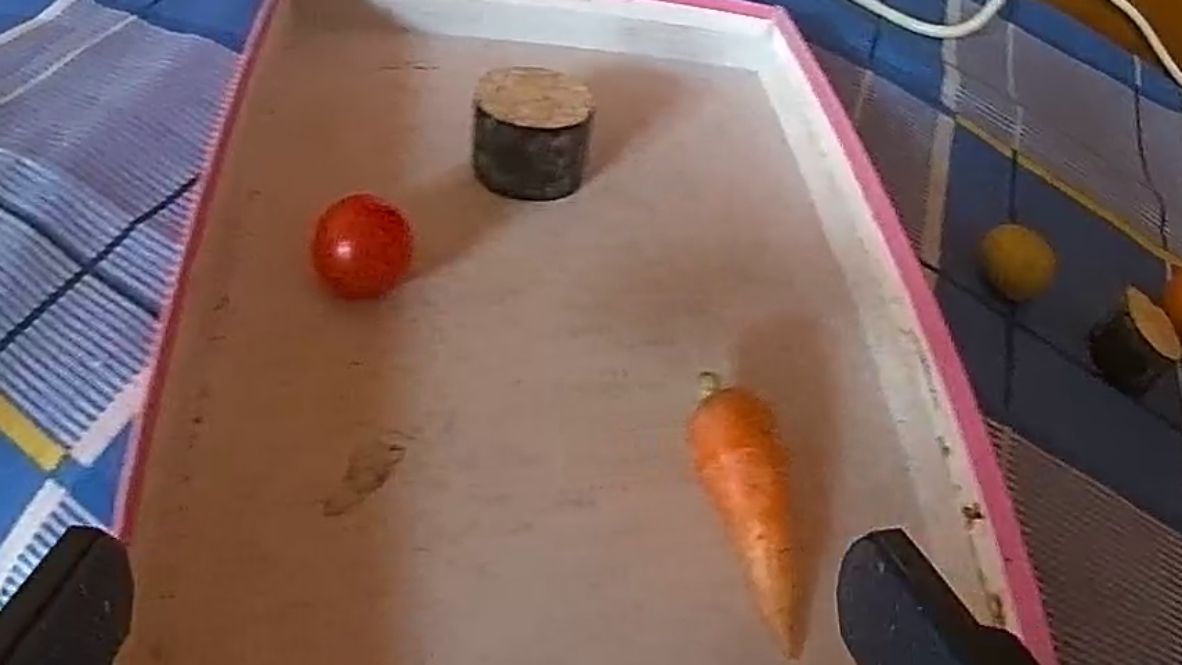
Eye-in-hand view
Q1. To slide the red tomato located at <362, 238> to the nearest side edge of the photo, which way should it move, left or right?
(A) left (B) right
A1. A

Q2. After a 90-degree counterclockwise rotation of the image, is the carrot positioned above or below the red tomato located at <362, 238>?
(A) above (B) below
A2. A

